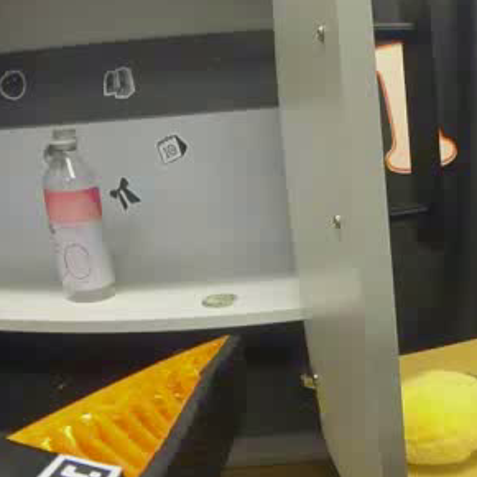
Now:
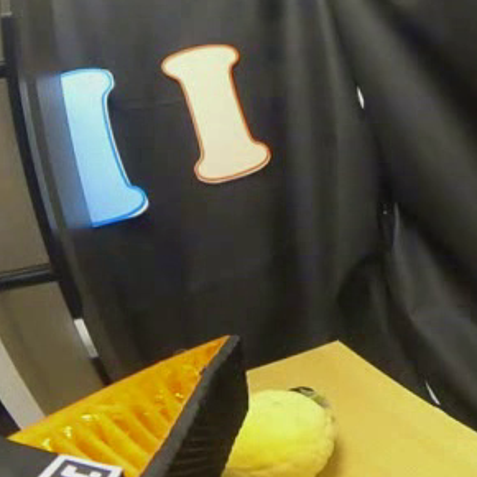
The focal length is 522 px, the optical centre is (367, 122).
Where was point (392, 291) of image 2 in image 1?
out of view
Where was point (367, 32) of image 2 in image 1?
out of view
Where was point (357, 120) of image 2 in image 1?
out of view
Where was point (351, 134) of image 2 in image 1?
out of view
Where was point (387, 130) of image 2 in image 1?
out of view
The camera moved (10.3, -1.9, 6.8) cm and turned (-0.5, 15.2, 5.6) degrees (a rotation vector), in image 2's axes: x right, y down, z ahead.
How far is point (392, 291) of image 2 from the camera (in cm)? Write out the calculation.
Same point in image 1: out of view, so can't triangulate
Depth ≈ 110.8 cm
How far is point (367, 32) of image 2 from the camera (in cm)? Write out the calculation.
Same point in image 1: out of view, so can't triangulate
Depth ≈ 113.4 cm
